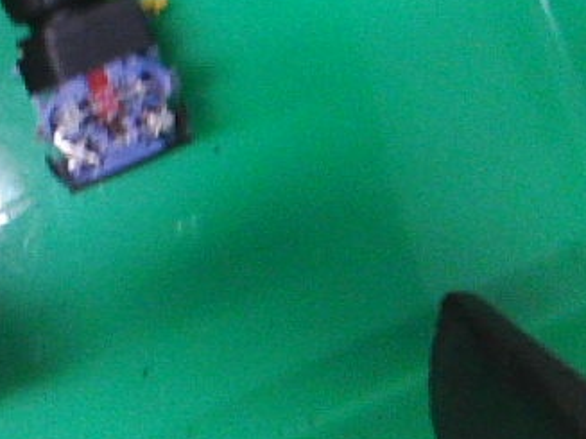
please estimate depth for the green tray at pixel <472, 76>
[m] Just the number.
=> 0.256
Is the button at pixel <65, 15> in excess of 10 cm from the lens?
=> yes
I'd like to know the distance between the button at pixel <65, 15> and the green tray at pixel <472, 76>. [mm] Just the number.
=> 119
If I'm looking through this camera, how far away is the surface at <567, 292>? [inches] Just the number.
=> 10.4
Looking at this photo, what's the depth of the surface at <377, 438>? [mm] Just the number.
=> 240
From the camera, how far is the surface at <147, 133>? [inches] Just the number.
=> 8.1
